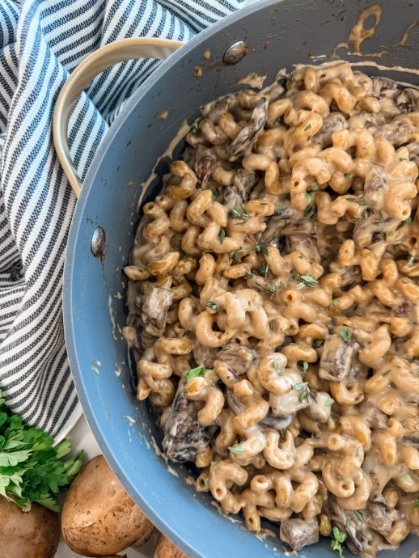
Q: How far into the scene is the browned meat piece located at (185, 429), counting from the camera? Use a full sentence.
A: Seen from the camera, the browned meat piece located at (185, 429) lies at a depth of 15.5 inches.
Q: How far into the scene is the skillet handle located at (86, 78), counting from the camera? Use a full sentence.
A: Seen from the camera, the skillet handle located at (86, 78) lies at a depth of 15.6 inches.
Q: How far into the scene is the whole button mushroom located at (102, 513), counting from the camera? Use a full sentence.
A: Seen from the camera, the whole button mushroom located at (102, 513) lies at a depth of 18.1 inches.
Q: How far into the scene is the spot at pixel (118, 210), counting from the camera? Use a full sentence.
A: Seen from the camera, the spot at pixel (118, 210) lies at a depth of 15.8 inches.
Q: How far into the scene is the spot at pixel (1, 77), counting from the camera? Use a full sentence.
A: Seen from the camera, the spot at pixel (1, 77) lies at a depth of 17.1 inches.
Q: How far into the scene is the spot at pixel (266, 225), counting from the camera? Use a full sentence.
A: Seen from the camera, the spot at pixel (266, 225) lies at a depth of 16.4 inches.
